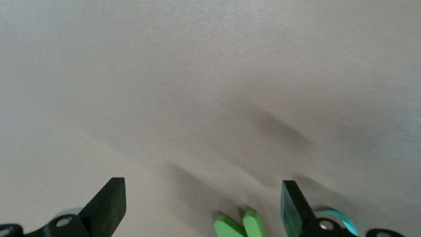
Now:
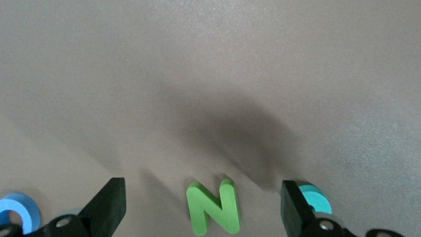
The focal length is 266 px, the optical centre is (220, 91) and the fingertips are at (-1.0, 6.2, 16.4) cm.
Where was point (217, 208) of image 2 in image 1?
out of view
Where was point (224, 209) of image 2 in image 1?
out of view
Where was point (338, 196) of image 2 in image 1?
[367, 220]
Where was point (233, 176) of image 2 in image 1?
[255, 206]
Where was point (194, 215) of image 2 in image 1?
out of view
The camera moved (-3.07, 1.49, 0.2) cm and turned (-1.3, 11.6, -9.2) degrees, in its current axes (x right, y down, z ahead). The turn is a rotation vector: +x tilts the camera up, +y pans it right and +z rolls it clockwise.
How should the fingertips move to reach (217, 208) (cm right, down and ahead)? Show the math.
Match in image 1: out of view, so can't triangulate
Estimated depth: about 16.0 cm
Right of the camera = (x - centre x) * depth / focal length = (217 - 220) * 16.0 / 266 = -0.2 cm
Down from the camera = (y - centre y) * depth / focal length = (208 - 91) * 16.0 / 266 = 7.0 cm
From the fingertips = (right, down, depth) - fingertips = (-0.2, 7.0, 16.0) - (-1.0, 6.2, 16.4) = (0.8, 0.8, -0.4) cm
Between the fingers? yes
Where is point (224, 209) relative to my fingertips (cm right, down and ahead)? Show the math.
Match in image 1: out of view, so can't triangulate
Estimated depth: about 15.9 cm
Right of the camera = (x - centre x) * depth / focal length = (224 - 220) * 15.9 / 266 = 0.2 cm
Down from the camera = (y - centre y) * depth / focal length = (209 - 91) * 15.9 / 266 = 7.1 cm
From the fingertips = (right, down, depth) - fingertips = (0.2, 7.1, 15.9) - (-1.0, 6.2, 16.4) = (1.2, 0.9, -0.5) cm
Between the fingers? yes
